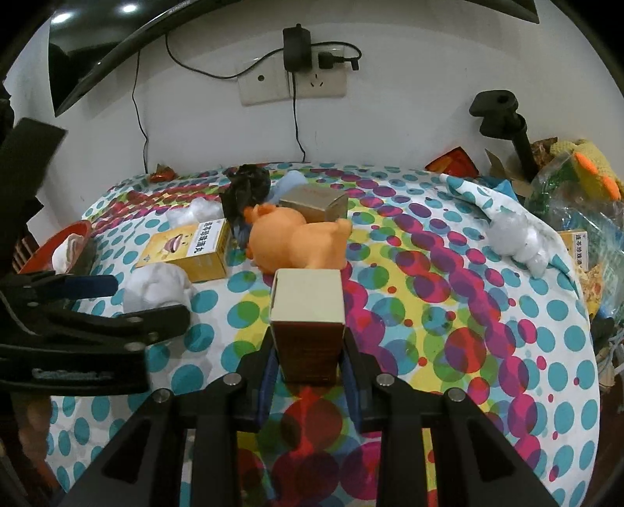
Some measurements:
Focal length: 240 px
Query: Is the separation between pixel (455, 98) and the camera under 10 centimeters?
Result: nope
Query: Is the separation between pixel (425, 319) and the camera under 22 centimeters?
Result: yep
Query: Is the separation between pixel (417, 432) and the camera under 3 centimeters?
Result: nope
